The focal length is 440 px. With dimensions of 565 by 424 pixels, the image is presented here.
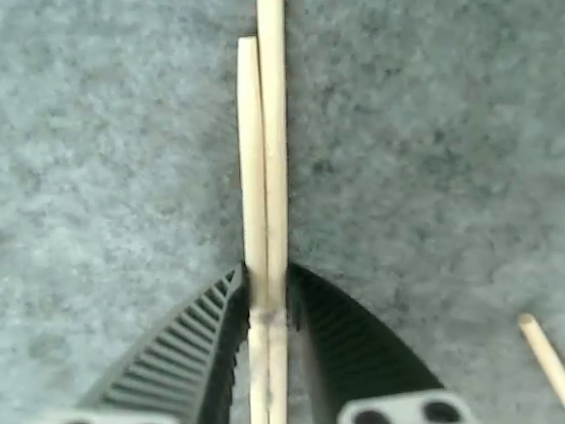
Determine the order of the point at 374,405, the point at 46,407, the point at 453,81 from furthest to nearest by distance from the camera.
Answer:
the point at 46,407, the point at 453,81, the point at 374,405

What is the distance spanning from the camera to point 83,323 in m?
0.12

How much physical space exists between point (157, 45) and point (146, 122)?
1.7 cm

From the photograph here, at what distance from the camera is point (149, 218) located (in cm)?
10.9

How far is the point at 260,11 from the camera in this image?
0.298 ft

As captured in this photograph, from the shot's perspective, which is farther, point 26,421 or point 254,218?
point 26,421

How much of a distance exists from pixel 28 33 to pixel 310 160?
66mm

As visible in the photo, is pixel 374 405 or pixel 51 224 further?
pixel 51 224

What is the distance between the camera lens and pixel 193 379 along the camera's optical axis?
84mm

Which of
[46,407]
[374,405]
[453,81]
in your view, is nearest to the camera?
[374,405]

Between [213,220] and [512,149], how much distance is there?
0.07 metres

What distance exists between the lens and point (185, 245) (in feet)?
0.37

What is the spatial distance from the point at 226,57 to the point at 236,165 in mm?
24

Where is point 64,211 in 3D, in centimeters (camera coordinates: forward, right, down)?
(10.8, -5.3, 0.0)

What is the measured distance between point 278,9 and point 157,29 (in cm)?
2.6

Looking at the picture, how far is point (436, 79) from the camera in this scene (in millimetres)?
98

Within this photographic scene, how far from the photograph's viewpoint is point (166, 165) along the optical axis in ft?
0.34

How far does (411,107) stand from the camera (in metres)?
0.10

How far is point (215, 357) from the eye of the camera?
0.09 m

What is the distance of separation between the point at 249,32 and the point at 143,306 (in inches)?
2.97

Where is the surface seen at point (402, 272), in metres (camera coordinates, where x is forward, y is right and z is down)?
(0.118, 0.032, 0.016)

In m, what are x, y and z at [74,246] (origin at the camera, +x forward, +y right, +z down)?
(0.112, -0.053, 0.009)

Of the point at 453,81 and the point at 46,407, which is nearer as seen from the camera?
the point at 453,81
